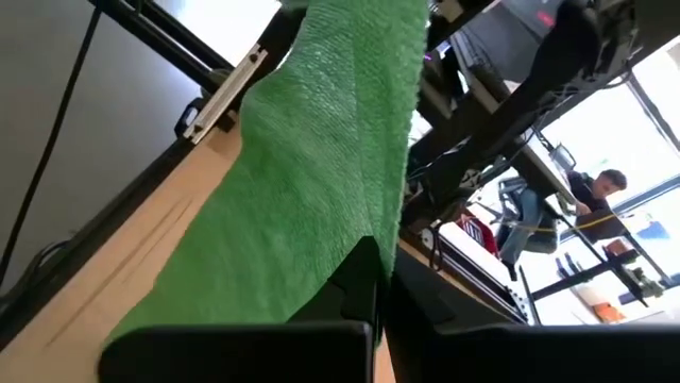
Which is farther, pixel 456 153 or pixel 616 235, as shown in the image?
pixel 616 235

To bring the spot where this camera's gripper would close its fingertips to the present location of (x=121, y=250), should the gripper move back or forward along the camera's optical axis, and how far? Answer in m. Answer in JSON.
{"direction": "forward", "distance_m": 0.190}

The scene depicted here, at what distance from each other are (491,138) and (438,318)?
19.23 inches

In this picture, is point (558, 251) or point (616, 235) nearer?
point (616, 235)

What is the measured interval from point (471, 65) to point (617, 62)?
1.807ft

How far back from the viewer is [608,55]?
37.5 centimetres

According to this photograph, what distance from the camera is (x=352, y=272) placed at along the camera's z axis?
0.08 m

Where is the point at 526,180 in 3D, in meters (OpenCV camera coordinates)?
(0.500, -0.034, 0.948)

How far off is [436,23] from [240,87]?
0.32 m

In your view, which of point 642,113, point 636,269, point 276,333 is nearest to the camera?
point 276,333

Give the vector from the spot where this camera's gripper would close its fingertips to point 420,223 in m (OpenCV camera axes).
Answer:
(0.122, 0.037, 0.506)

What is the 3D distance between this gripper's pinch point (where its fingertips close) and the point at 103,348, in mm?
257

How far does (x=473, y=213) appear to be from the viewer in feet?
10.95

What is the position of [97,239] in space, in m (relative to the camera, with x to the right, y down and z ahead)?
(-0.213, 0.040, 0.291)

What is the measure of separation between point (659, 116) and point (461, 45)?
3311 mm

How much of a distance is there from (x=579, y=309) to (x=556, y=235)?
4.447 ft

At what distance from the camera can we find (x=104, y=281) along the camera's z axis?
0.28 meters

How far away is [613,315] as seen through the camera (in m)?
4.08

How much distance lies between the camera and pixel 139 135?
39.9 cm

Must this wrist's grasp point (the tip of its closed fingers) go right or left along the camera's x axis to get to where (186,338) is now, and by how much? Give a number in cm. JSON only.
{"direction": "left", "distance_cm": 2.7}

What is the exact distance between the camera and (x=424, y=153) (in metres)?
0.90

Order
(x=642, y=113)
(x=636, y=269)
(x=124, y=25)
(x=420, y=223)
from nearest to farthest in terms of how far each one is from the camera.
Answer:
(x=124, y=25)
(x=420, y=223)
(x=636, y=269)
(x=642, y=113)

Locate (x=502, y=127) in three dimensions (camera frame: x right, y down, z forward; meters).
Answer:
(0.220, -0.093, 0.483)

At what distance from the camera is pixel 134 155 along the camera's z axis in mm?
381

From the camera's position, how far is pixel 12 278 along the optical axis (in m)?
0.24

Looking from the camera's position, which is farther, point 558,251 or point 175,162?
point 558,251

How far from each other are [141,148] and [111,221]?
11.7 centimetres
